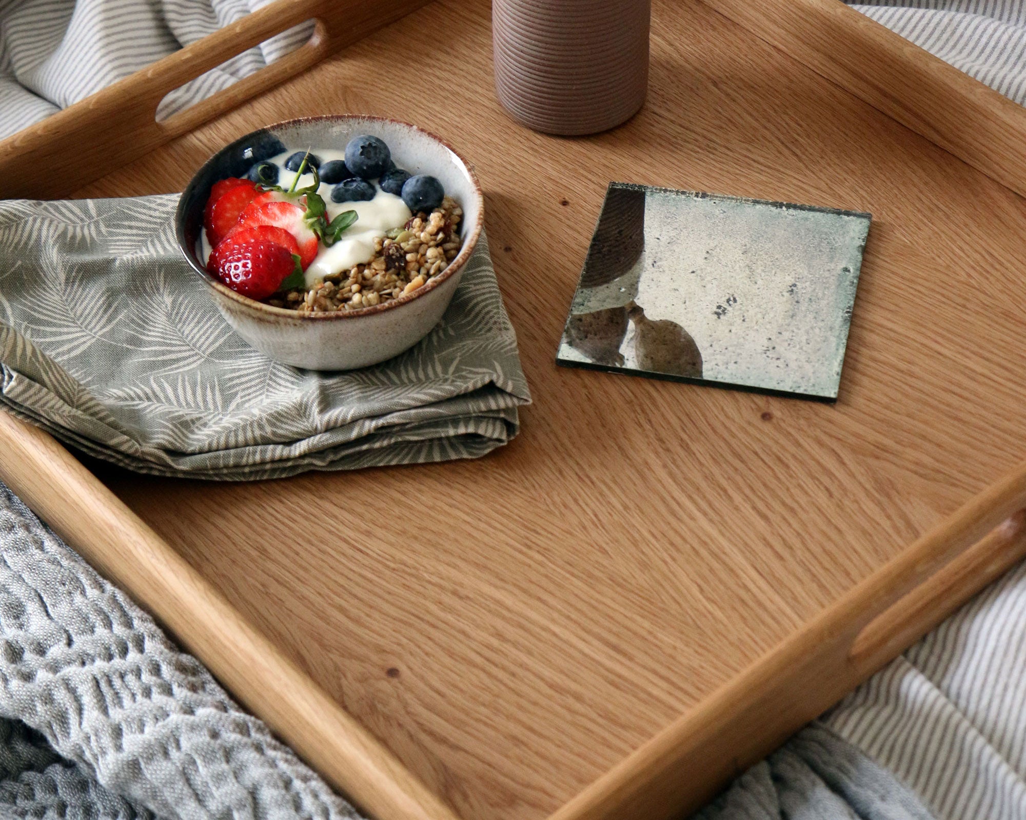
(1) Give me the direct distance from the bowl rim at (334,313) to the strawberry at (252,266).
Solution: roughly 3.6 cm
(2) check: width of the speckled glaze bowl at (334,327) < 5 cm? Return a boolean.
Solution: false
